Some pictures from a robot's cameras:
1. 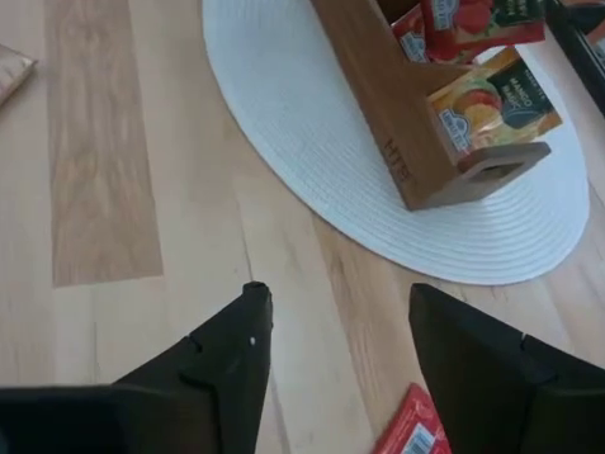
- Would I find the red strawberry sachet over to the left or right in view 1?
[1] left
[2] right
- 2
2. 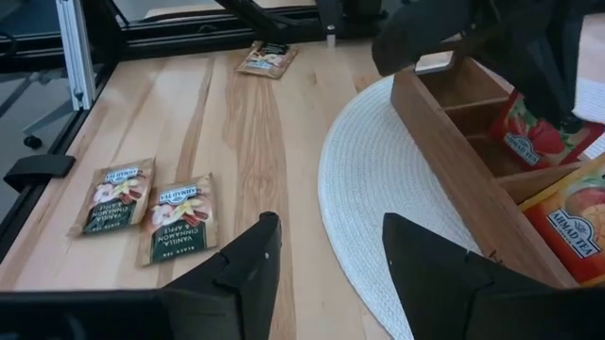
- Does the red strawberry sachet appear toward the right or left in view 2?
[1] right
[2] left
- 1
